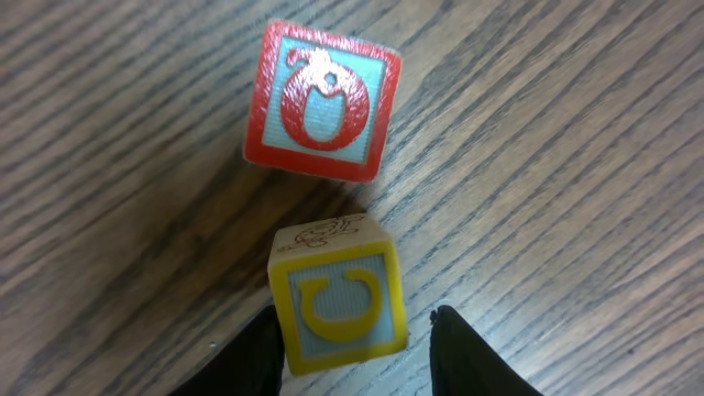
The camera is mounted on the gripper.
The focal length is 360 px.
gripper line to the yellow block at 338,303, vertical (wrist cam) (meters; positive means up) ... +0.014
